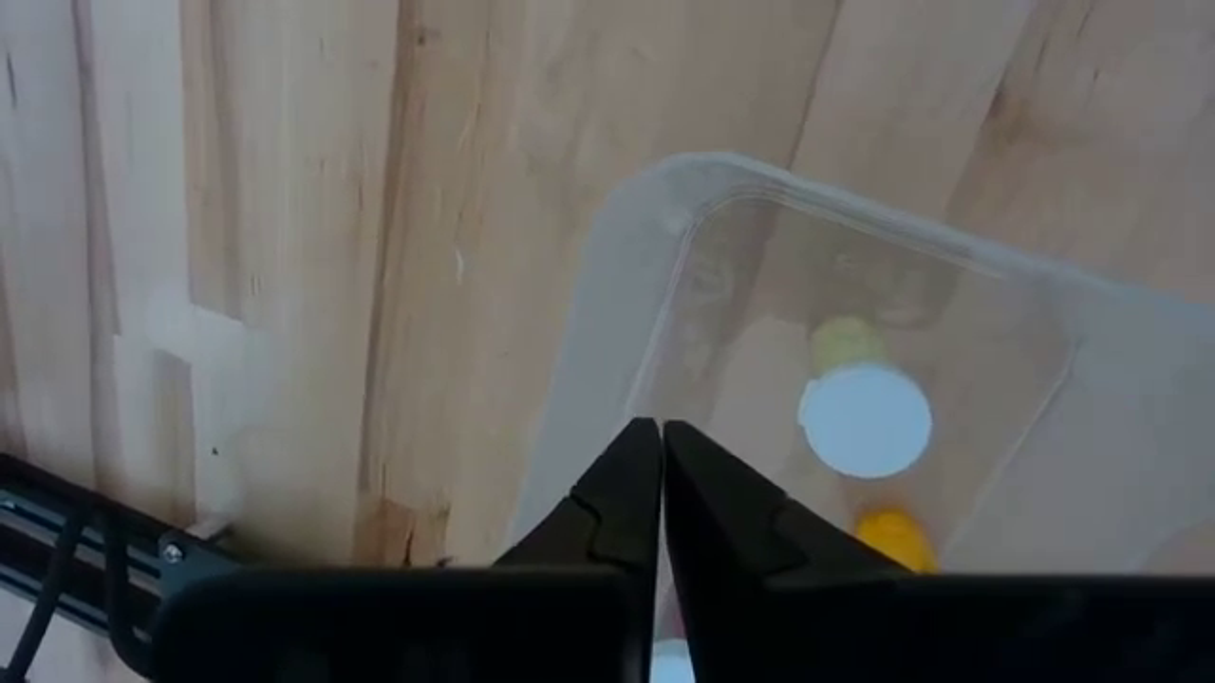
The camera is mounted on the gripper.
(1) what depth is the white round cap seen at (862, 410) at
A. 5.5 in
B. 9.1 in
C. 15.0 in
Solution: A
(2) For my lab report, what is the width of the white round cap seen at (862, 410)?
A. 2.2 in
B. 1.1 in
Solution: B
